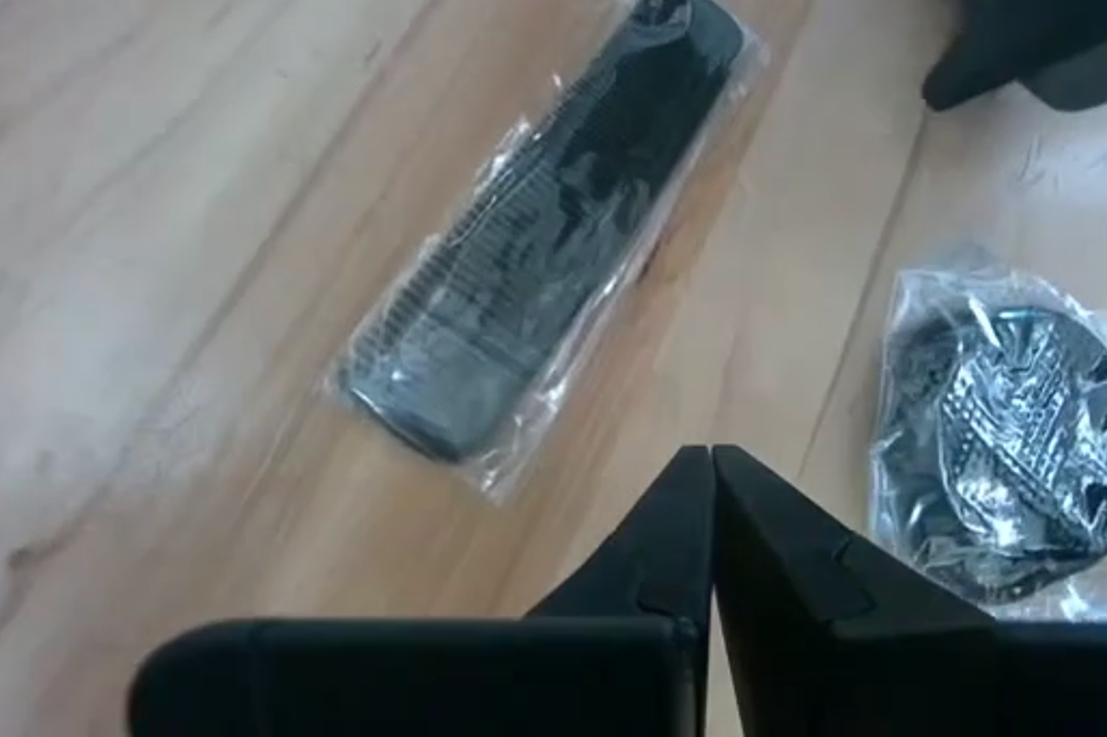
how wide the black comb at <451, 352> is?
3.2 centimeters

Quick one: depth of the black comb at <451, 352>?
13.6 centimeters

